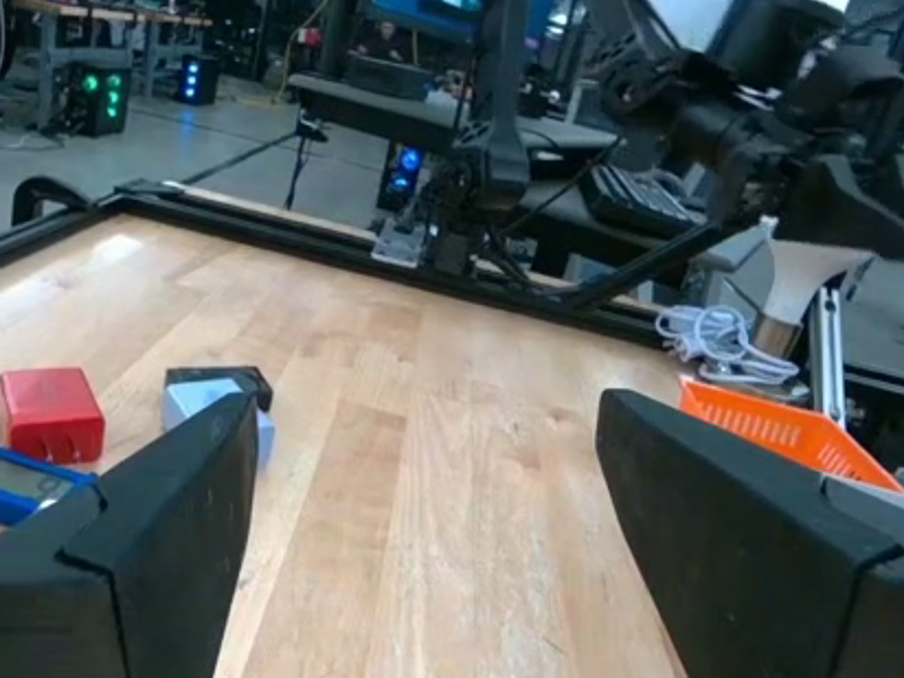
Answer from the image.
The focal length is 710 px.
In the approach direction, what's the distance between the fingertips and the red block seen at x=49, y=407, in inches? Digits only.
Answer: 9.1
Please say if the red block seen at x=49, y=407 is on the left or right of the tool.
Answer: left
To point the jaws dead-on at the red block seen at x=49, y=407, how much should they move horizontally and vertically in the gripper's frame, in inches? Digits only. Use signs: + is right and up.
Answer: -6.8, -5.0
